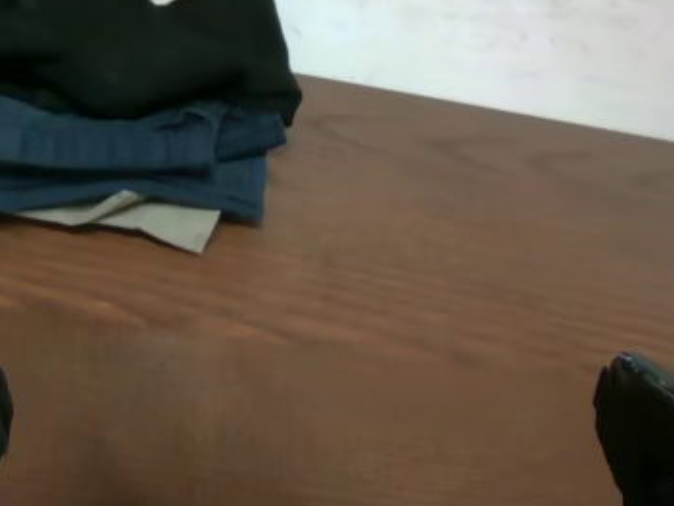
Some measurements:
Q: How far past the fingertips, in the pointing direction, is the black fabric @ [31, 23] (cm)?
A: 27.9 centimetres.
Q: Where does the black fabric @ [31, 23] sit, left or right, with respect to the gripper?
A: Left.
